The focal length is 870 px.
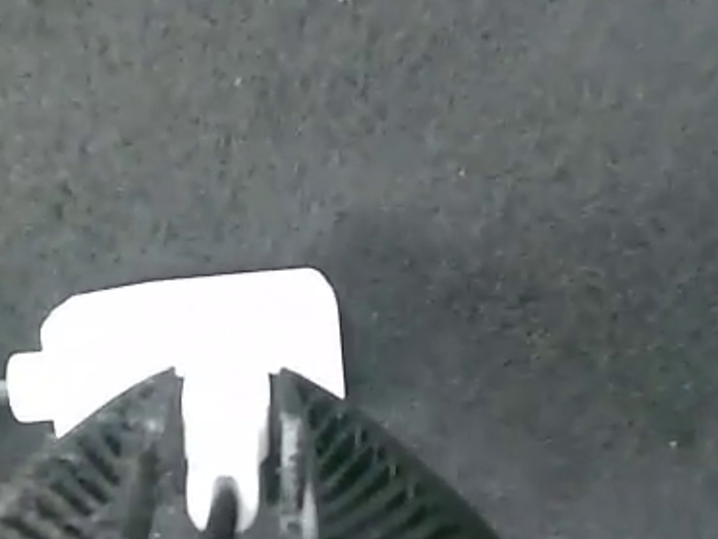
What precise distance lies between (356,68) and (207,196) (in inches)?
1.27

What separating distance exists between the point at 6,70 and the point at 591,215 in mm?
100

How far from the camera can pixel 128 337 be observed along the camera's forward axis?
0.450 feet

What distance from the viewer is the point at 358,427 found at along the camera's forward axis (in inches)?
4.63

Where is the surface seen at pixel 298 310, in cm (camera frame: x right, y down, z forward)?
(-1.0, 0.6, 13.9)

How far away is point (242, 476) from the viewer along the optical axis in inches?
4.95

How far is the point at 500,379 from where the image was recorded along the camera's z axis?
16.2 centimetres

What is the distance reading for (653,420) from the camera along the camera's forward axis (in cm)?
16.7

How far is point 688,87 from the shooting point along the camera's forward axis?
0.488 ft

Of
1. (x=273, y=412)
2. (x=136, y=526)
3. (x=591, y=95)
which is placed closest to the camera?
(x=136, y=526)

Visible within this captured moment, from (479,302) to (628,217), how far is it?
0.03 m

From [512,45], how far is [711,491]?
92mm

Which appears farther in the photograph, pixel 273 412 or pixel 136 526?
pixel 273 412

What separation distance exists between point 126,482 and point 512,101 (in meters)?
0.09

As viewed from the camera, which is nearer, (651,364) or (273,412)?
(273,412)

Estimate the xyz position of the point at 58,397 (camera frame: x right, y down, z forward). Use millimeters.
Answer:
(-48, 21, 138)

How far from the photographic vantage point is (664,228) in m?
0.16

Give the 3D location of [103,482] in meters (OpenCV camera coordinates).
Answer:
(-0.031, 0.026, 0.103)

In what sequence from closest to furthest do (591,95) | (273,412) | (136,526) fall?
(136,526) < (273,412) < (591,95)

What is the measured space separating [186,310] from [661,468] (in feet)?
0.31

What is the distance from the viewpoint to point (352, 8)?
0.14 metres

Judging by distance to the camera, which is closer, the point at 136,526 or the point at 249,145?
the point at 136,526

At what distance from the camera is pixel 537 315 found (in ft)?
0.52
